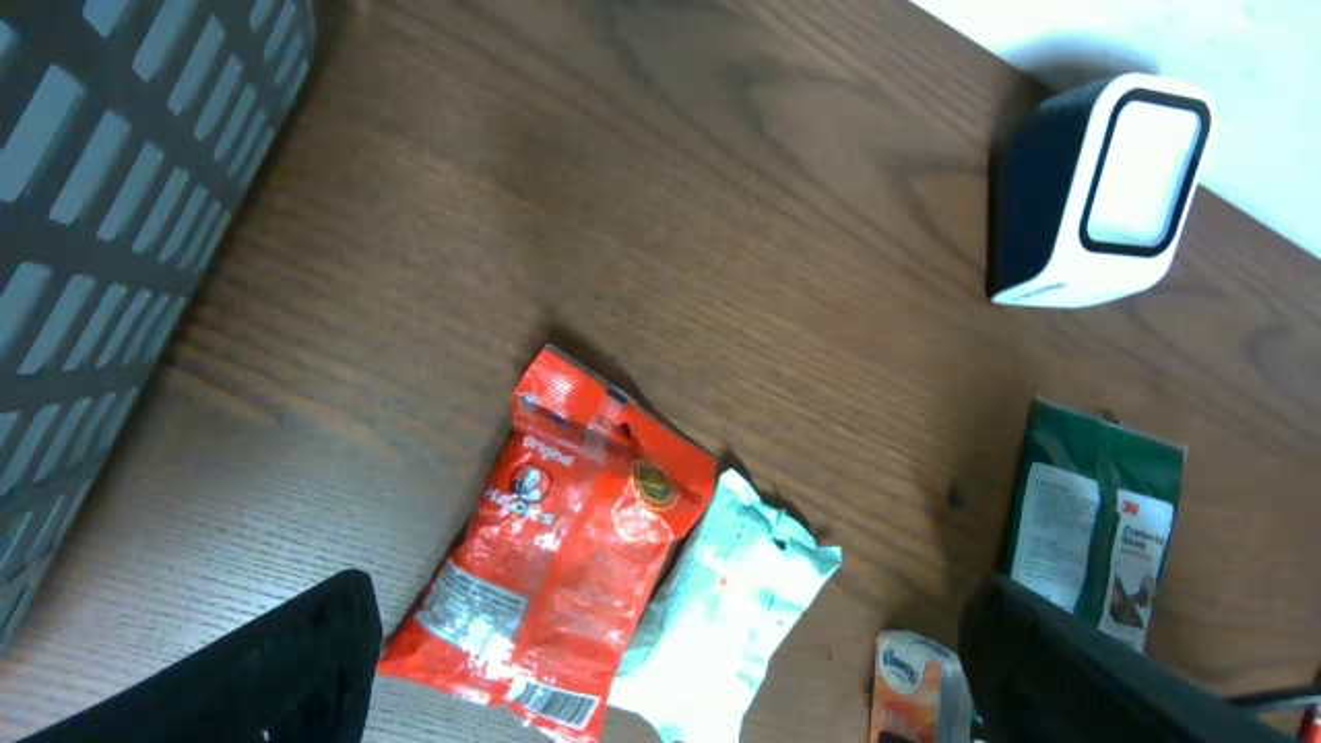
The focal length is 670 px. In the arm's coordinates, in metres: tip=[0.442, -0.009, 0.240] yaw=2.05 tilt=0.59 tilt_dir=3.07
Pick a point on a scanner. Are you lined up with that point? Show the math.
Scanner: at (1105, 182)
Going straight down, the gripper lands at: (500, 464)
Gap right in the image ≈ 0.305 m
Gap up in the image ≈ 0.147 m
Image right, in the arm's axes = (cos(yaw), sin(yaw)) = (cos(2.05), sin(2.05)) = (-0.461, 0.887)
Image up, in the arm's axes = (-sin(yaw), cos(yaw)) = (-0.887, -0.461)
Move = gap right × image right + gap up × image up = 0.305 × (-0.461, 0.887) + 0.147 × (-0.887, -0.461) = (-0.271, 0.203) m
Goal = tip + move = (0.442, -0.009) + (-0.271, 0.203) = (0.171, 0.194) m
Distance to move = √((-0.271)² + 0.203²) = 0.339 m
Lined up (within 0.02 m)? 0.339 ≥ 0.02, so no
